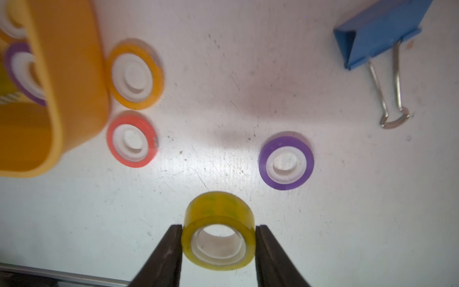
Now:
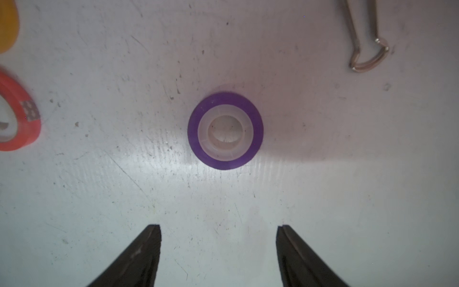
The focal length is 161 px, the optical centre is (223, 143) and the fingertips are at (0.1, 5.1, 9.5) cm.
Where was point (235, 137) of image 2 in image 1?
[290, 166]
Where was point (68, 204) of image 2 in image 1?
[159, 206]
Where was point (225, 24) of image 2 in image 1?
[292, 96]
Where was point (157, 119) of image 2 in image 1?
[237, 152]
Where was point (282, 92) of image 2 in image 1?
[329, 138]
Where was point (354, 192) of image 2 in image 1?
[382, 215]
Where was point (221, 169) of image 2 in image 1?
[278, 189]
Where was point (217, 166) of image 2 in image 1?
[276, 187]
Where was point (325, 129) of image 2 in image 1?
[360, 165]
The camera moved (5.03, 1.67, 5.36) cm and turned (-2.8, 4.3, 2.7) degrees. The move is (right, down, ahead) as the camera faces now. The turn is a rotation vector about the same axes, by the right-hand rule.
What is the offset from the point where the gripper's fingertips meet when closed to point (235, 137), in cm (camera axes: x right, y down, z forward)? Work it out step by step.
Match in image 1: (290, 166)
Lens distortion: small
Without the rotation = (290, 166) rotated by (2.8, -4.3, -2.7) degrees = (277, 155)
Shift in x = 277 - 235 = 42 px
Pixels from centre = 277 - 223 = 54 px
Depth = (focal length × move right - pixels from centre × move ahead) / shift = (161 × 5.03 - 54 × 5.36) / 42 = (809.83 - 289.44) / 42 = 520.39 / 42 = 12.4 cm
Right of the camera = (x - centre x) × depth / focal length = (235 - 223) × 12.4 / 161 = 0.9 cm
Down from the camera = (y - centre y) × depth / focal length = (137 - 143) × 12.4 / 161 = -0.5 cm
From the fingertips = (right, down, depth) - fingertips = (0.9, -0.5, 12.4) - (0.1, 5.1, 9.5) = (0.8, -5.6, 2.9) cm
Is that point where the fingertips would close? no
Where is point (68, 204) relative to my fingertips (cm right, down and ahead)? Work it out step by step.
Match in image 1: (159, 206)
Lens distortion: small
Without the rotation = (159, 206) rotated by (2.8, -4.3, -2.7) degrees = (149, 202)
Shift in x = 149 - 68 = 81 px
Pixels from centre = 149 - 223 = -74 px
Depth = (focal length × move right - pixels from centre × move ahead) / shift = (161 × 5.03 - (-74) × 5.36) / 81 = (809.83 - (-396.64)) / 81 = 1206.47 / 81 = 14.9 cm
Right of the camera ≈ -14.4 cm
Down from the camera ≈ 5.3 cm
From the fingertips = (right, down, depth) - fingertips = (-14.4, 5.3, 14.9) - (0.1, 5.1, 9.5) = (-14.5, 0.2, 5.4) cm
Is that point where the fingertips would close? no
